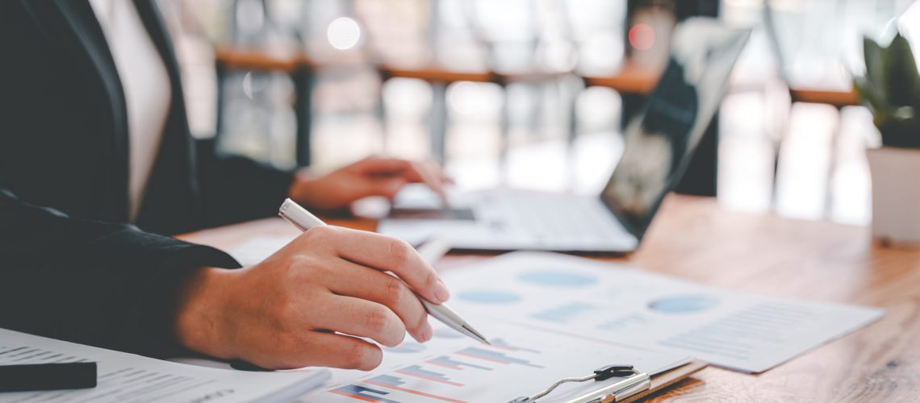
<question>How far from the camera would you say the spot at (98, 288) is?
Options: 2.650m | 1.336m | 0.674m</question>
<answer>0.674m</answer>
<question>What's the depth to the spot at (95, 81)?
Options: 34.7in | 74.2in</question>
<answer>34.7in</answer>
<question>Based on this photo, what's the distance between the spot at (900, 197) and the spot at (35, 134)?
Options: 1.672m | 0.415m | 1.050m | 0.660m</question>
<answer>0.660m</answer>
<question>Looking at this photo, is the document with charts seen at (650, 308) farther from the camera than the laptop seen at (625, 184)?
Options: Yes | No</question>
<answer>No</answer>
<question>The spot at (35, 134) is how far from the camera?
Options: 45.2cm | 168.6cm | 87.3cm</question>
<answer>87.3cm</answer>
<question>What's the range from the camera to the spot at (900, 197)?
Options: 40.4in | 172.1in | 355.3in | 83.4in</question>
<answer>40.4in</answer>
